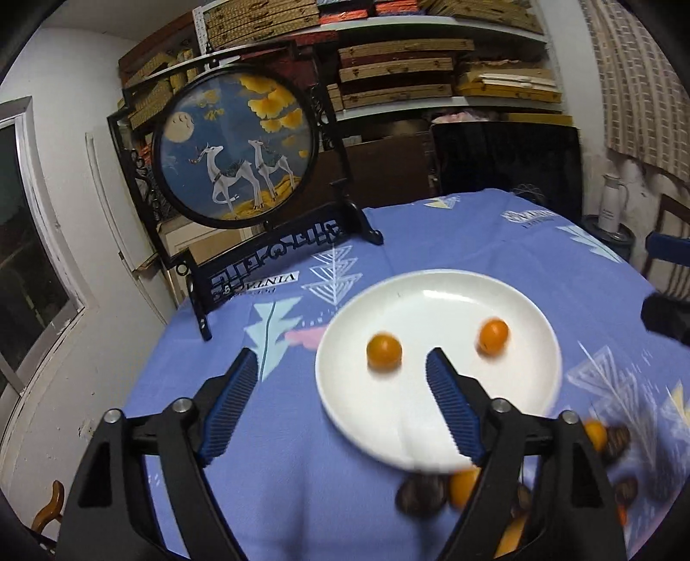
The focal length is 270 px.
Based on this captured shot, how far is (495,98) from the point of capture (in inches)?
36.17

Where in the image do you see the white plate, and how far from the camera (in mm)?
(409, 403), 227 mm

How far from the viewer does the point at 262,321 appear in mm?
395

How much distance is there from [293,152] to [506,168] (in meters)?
1.106

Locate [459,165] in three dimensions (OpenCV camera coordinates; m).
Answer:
(0.542, -0.541, 1.041)

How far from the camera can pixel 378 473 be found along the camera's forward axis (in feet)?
0.596

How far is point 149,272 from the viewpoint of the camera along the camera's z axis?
119.7cm

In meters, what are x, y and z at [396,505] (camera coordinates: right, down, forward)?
(0.042, 0.166, 0.144)

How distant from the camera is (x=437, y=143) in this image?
0.999 m

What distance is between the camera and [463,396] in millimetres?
77

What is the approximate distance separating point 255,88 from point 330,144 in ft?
0.621

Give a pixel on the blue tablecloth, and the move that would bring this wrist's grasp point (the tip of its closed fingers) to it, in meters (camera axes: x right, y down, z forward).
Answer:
(302, 475), offset (-0.035, 0.137, 0.061)

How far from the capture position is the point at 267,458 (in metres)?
0.210

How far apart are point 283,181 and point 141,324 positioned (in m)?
1.187

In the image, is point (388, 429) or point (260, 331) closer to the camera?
point (388, 429)

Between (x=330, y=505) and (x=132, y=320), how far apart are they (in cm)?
134.3

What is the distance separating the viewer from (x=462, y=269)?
1.280 feet

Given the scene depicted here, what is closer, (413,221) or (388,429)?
(388,429)

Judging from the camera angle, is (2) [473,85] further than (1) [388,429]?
Yes
